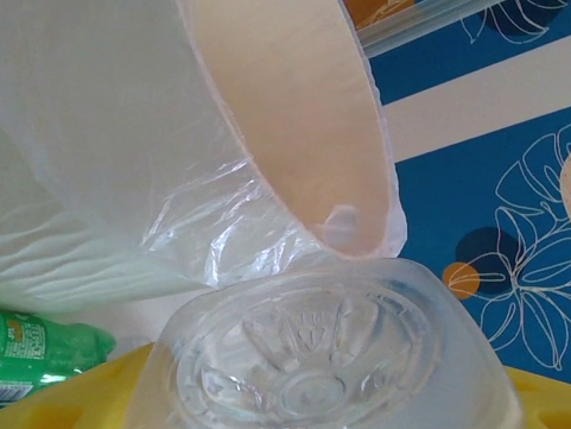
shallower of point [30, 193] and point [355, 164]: point [30, 193]
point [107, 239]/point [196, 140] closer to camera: point [196, 140]
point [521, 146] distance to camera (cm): 73
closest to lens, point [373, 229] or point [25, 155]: point [25, 155]
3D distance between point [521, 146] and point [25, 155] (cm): 72
